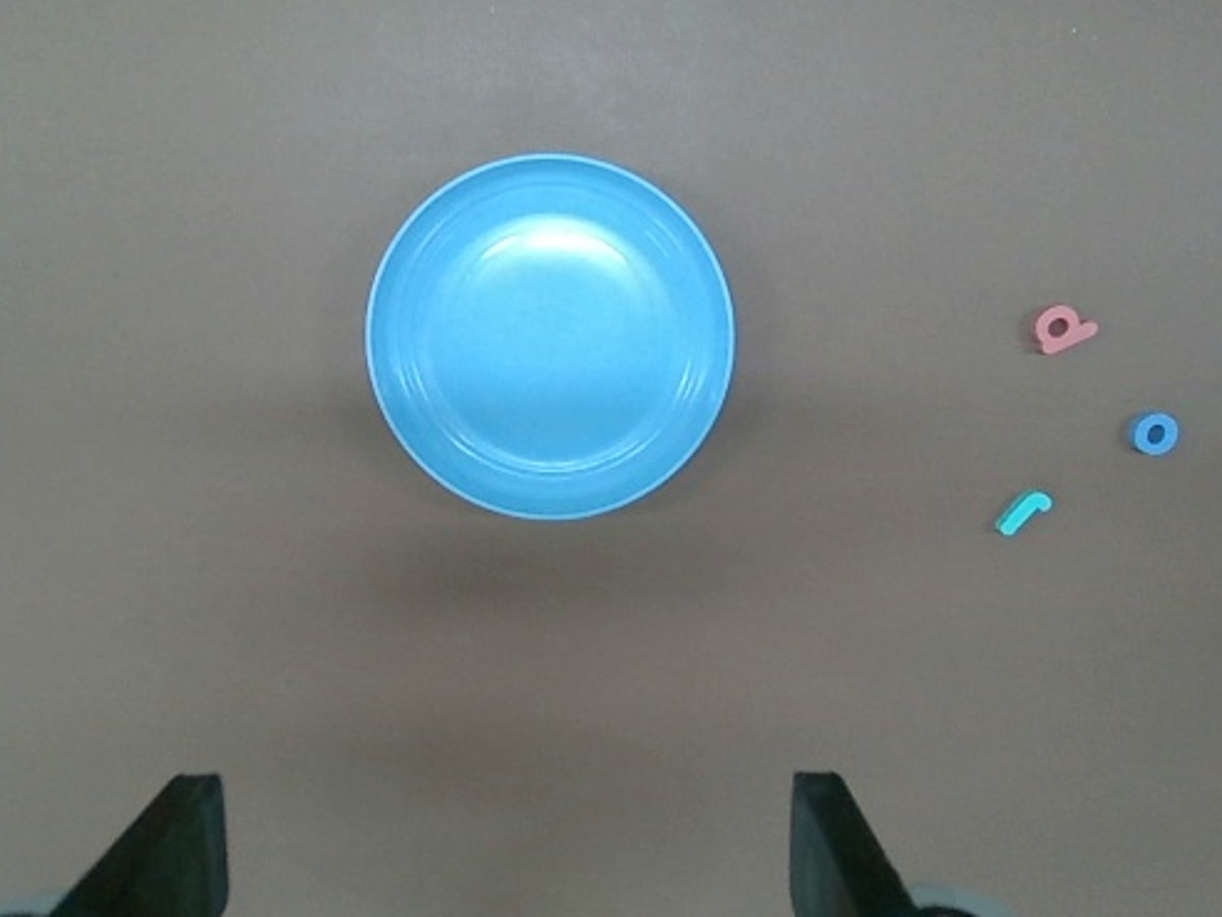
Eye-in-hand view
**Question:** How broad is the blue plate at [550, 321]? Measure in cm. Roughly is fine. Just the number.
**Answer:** 20

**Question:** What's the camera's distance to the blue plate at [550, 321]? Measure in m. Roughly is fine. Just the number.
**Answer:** 0.54

